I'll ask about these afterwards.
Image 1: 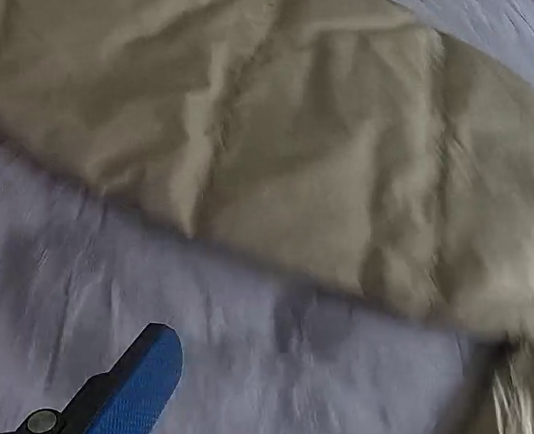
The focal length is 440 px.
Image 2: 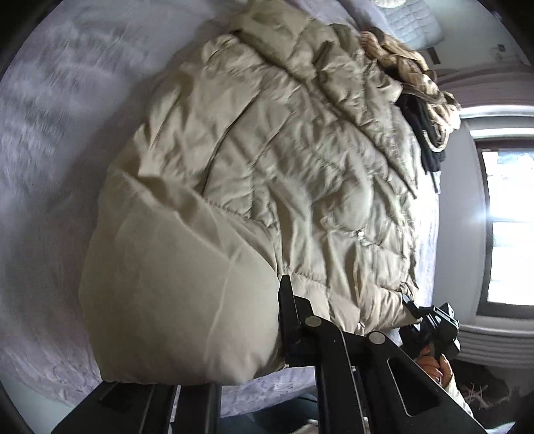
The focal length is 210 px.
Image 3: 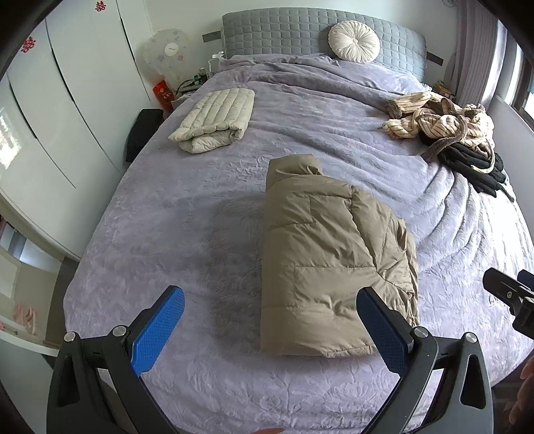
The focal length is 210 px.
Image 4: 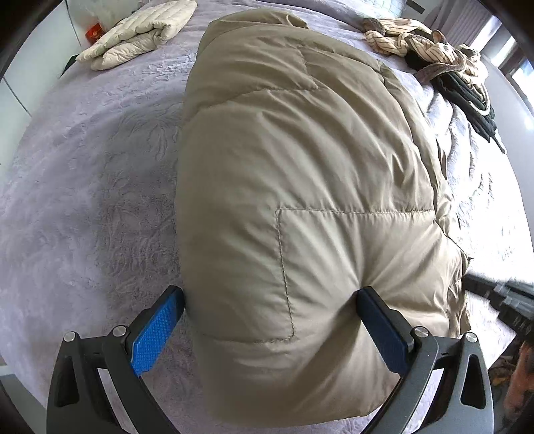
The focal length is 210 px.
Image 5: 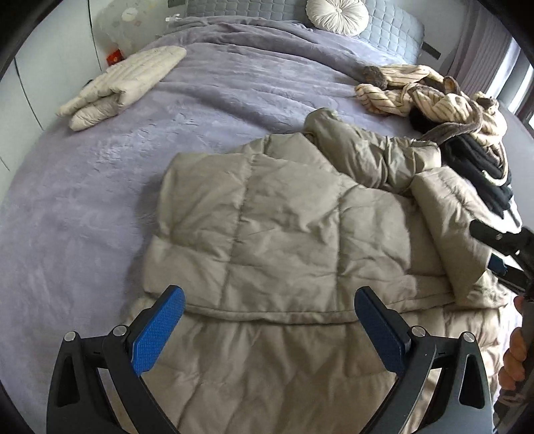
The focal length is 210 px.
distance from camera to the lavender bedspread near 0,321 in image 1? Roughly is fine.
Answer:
Around 113 mm.
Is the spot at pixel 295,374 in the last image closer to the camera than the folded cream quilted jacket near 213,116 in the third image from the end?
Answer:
Yes.
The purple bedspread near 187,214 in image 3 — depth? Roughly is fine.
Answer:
Around 487 mm.
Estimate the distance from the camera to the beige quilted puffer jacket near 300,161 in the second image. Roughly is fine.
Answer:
Around 183 mm.
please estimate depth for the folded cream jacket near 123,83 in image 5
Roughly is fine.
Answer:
Around 273 mm.
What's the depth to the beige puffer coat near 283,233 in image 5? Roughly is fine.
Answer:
Around 177 mm.
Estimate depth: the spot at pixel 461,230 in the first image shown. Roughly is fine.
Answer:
Around 169 mm.
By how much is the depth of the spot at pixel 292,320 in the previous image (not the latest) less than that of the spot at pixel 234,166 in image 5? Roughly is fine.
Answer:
115 mm.
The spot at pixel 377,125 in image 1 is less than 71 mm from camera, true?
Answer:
No.
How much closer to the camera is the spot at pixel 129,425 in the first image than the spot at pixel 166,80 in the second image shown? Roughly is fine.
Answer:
37 mm.
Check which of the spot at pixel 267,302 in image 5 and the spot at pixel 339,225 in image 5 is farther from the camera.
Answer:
The spot at pixel 339,225 in image 5.
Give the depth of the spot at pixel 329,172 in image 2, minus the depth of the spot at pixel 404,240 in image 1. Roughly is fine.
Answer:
46 mm.
